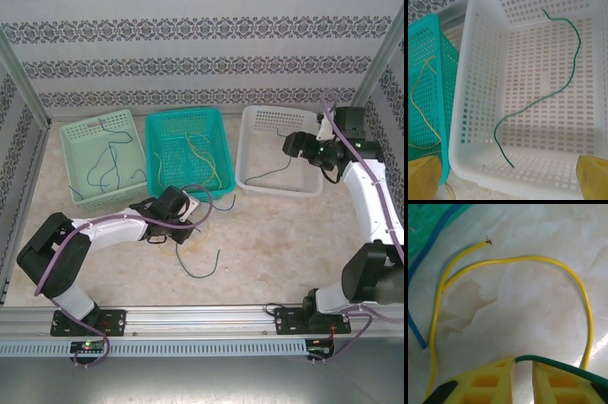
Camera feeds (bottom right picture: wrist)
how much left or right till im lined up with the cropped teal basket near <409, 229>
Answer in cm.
left by 8.1
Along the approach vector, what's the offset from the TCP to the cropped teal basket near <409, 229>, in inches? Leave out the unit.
2.2
